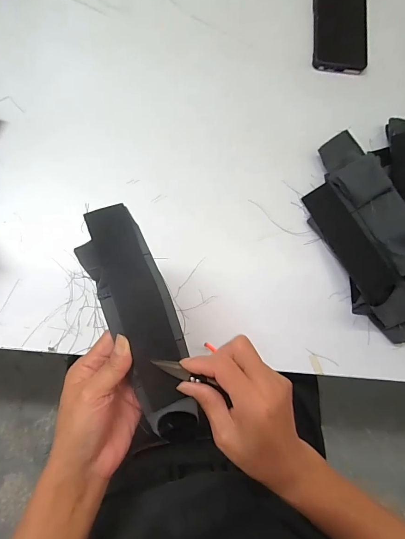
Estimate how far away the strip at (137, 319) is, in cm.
27.8
